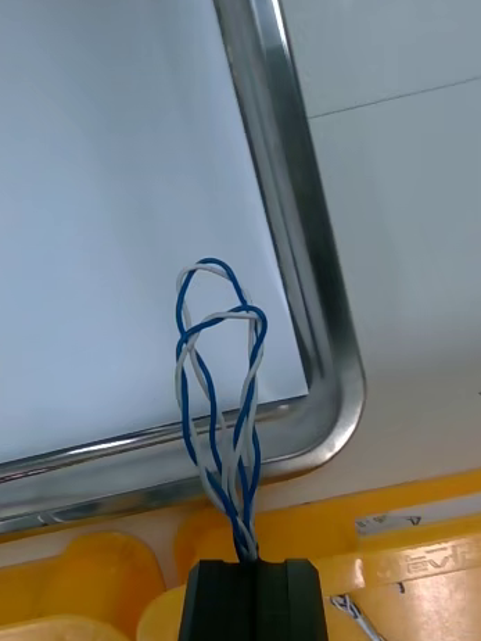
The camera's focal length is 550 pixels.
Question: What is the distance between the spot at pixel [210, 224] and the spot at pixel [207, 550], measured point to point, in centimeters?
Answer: I'd say 14.7 centimetres.

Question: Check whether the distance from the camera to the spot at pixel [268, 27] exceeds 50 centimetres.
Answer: No.

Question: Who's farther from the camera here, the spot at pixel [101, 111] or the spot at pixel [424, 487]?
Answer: The spot at pixel [424, 487] is further away.

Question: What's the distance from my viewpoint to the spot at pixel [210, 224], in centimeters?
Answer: Its depth is about 24.0 centimetres.

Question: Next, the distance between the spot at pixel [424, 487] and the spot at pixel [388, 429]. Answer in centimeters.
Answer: Roughly 3.4 centimetres.

